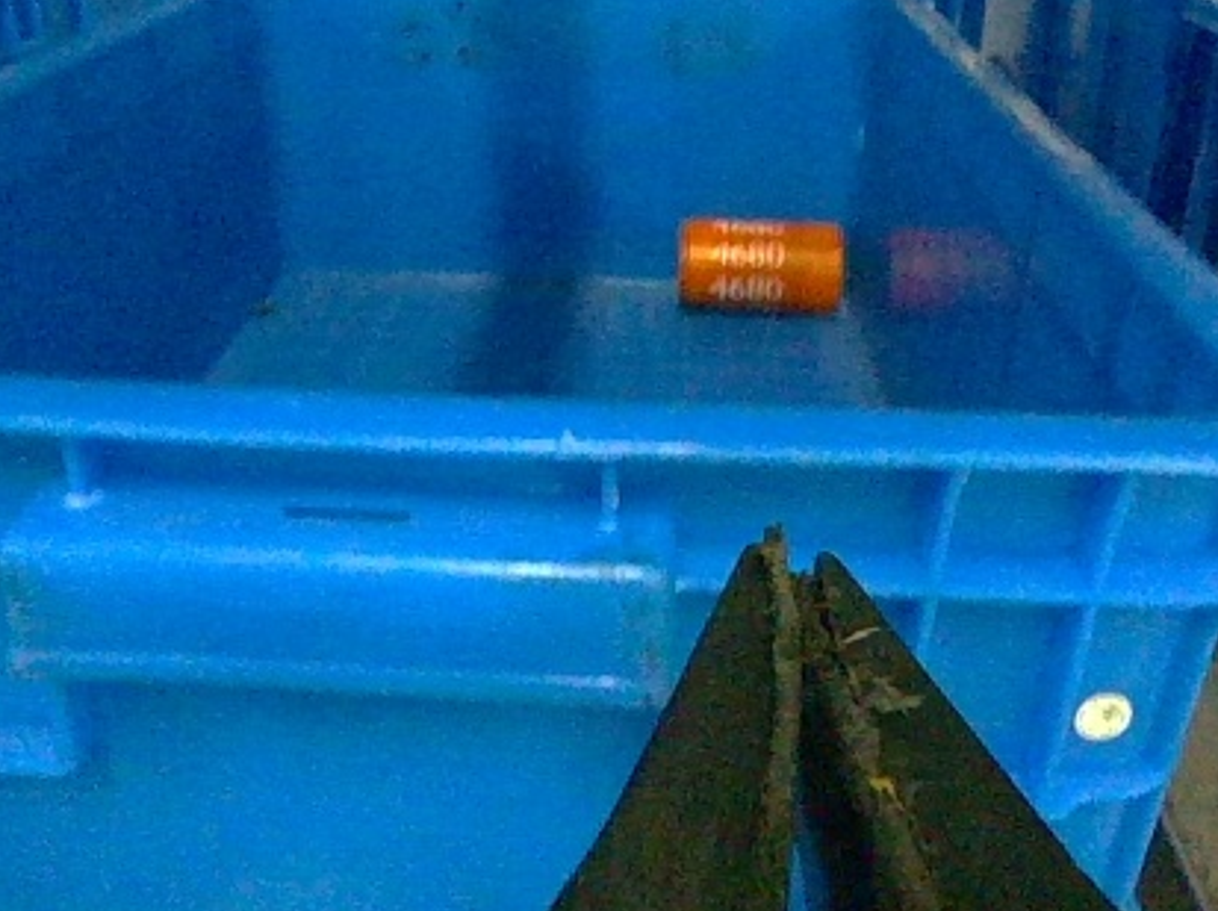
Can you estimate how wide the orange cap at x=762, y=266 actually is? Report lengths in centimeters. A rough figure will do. About 4 cm.
